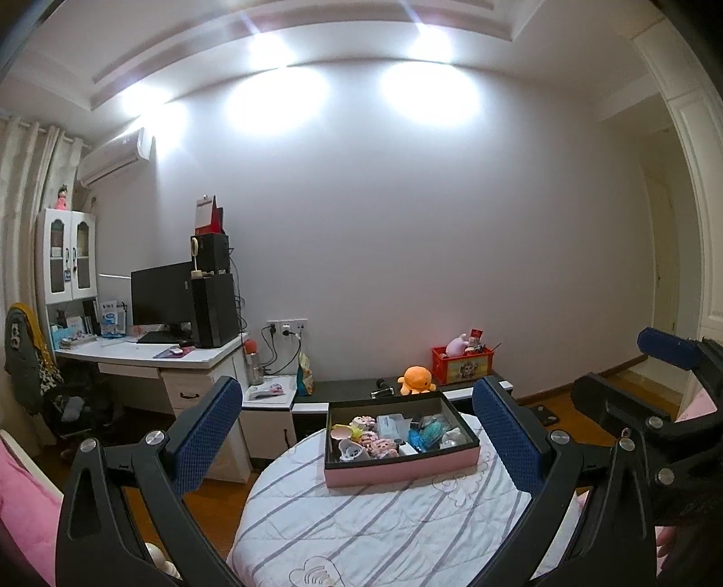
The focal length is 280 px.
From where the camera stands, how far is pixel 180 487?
2.29 inches

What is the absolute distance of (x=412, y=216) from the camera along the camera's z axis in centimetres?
156.1

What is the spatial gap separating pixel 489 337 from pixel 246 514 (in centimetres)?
169.1

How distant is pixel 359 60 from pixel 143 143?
1.69m

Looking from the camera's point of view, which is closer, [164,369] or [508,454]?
[508,454]

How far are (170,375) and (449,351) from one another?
1.47 metres

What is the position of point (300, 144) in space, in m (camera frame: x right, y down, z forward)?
(-0.331, -0.938, 1.501)

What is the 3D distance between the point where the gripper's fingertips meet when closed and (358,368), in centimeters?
156.0

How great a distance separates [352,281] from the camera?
62.51 inches

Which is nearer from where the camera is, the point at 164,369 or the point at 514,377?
the point at 164,369

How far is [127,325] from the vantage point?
1.57 meters

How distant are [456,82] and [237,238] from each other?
1878 millimetres

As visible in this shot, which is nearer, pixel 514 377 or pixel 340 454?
pixel 340 454

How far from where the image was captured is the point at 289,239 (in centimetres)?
155.5

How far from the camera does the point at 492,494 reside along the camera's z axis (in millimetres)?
329

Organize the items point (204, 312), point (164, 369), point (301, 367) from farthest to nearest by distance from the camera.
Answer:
point (301, 367), point (204, 312), point (164, 369)

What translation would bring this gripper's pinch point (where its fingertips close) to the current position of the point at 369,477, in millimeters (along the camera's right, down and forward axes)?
(26, 275, 276)

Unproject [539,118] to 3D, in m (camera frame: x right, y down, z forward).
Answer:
(1.466, -1.426, 1.498)

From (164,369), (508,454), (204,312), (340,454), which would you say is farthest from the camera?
(204,312)

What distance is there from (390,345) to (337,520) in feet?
4.36

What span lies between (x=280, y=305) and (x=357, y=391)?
65.9 centimetres

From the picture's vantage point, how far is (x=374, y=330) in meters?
1.62

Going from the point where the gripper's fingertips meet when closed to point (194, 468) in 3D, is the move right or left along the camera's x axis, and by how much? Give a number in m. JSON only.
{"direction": "left", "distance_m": 0.052}

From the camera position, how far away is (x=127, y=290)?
1584mm

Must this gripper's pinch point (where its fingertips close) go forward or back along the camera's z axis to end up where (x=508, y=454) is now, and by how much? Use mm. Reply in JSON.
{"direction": "back", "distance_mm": 54}

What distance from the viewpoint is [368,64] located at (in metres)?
1.45

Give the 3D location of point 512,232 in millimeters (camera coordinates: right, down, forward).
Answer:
(1031, -424, 1584)
